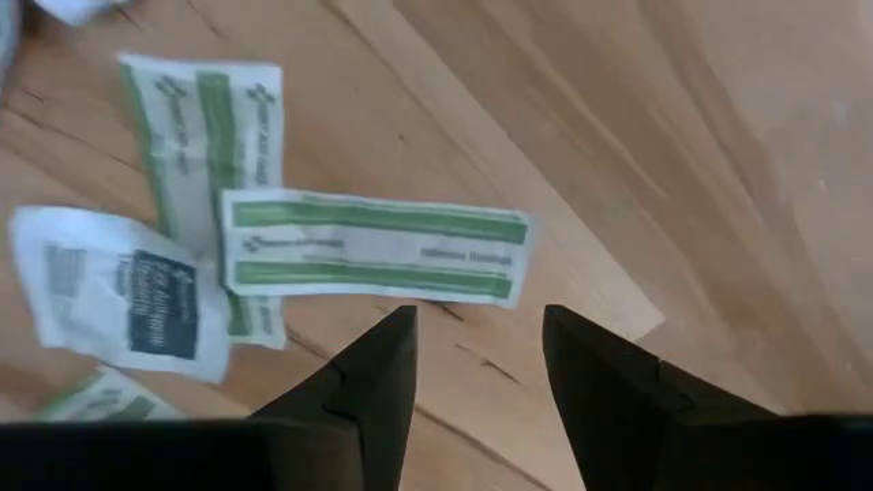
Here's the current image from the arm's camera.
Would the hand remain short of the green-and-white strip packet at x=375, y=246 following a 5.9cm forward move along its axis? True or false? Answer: false
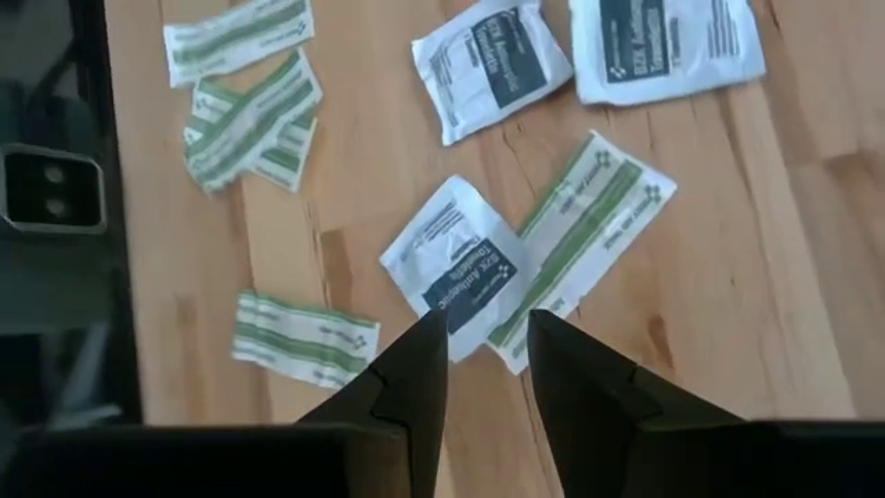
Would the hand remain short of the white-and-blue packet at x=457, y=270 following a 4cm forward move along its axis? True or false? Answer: true
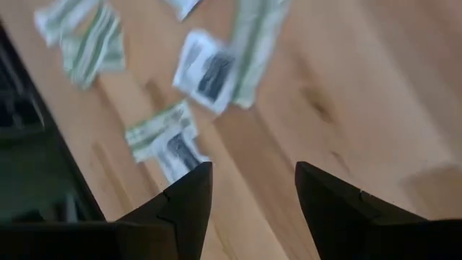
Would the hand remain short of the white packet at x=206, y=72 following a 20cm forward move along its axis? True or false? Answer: false
